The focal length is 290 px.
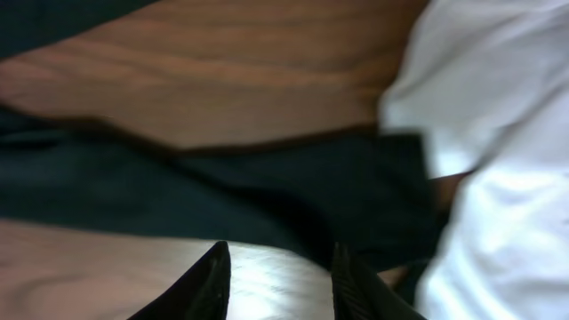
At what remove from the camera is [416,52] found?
19.3 centimetres

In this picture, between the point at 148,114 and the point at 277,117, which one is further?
the point at 148,114

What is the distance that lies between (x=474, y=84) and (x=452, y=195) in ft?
0.24

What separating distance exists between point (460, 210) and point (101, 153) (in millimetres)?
287

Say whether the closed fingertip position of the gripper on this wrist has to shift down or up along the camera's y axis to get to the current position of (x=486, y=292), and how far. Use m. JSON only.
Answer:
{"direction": "down", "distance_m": 0.054}

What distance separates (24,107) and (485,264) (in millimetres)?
403

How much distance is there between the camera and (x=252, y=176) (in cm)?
22.7

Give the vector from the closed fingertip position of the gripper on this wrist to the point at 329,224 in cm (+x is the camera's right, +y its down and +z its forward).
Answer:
(3.6, 1.5, 12.5)

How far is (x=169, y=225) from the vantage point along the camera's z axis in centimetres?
24.4

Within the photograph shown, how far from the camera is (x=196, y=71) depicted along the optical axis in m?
0.23

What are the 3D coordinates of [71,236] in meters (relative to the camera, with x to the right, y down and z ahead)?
(-0.198, 0.073, 0.269)

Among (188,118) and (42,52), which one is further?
(42,52)

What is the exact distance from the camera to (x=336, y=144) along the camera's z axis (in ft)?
0.70

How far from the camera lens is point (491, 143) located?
0.18 meters

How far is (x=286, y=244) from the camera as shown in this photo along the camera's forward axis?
22.7 centimetres

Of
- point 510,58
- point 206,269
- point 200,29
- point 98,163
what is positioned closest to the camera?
point 206,269

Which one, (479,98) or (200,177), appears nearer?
(479,98)

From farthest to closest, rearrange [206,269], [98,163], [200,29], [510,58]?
[98,163]
[200,29]
[510,58]
[206,269]

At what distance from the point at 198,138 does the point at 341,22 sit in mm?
140

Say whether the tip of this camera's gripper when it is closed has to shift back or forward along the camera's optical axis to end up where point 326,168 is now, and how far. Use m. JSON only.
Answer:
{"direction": "forward", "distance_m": 0.122}

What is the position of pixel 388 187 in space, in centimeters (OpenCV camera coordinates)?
(7.7, 2.0, 20.8)

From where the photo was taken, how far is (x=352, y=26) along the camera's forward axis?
0.671ft

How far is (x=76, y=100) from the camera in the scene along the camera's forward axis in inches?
10.07

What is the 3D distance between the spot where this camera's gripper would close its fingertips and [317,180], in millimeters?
128

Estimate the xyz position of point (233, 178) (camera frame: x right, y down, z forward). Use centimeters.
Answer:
(-3.9, 1.5, 23.0)

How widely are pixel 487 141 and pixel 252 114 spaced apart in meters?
0.16

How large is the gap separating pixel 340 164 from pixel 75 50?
0.25 meters
